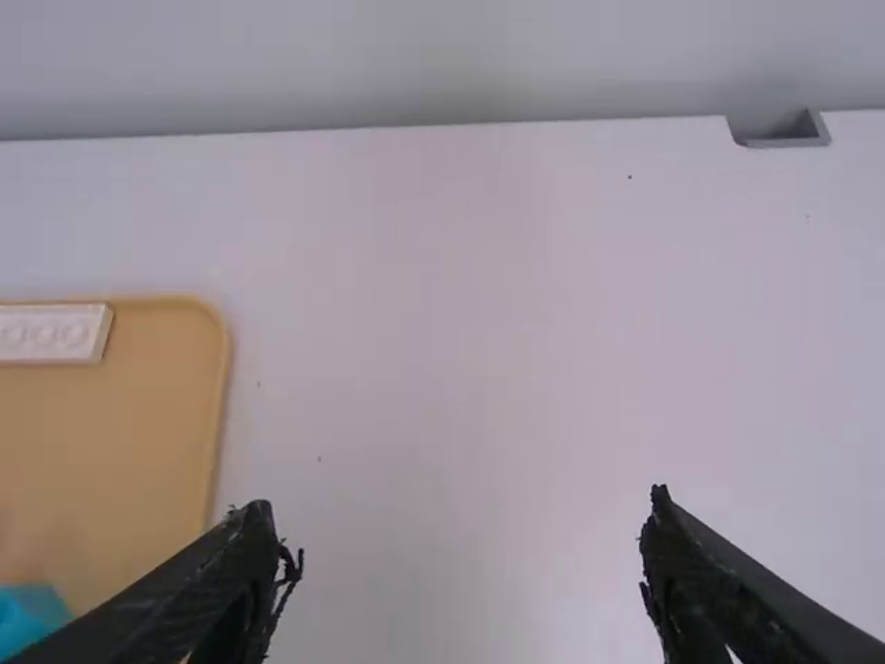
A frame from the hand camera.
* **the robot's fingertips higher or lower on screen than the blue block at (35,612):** higher
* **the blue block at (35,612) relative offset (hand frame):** left: 17.1 cm; down: 12.4 cm; forward: 7.7 cm
